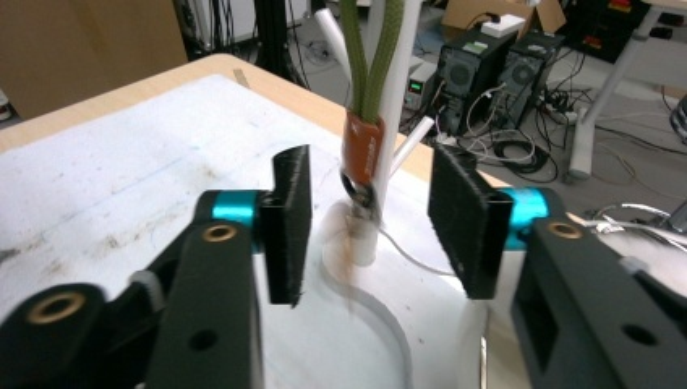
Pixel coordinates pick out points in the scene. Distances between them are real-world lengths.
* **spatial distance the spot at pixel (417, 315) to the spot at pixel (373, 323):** 3.0 cm.
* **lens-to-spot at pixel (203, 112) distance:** 40.7 cm.
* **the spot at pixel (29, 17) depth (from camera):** 116.9 cm.
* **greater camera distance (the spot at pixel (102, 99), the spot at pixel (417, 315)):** The spot at pixel (102, 99).
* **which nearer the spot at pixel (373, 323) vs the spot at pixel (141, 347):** The spot at pixel (141, 347).
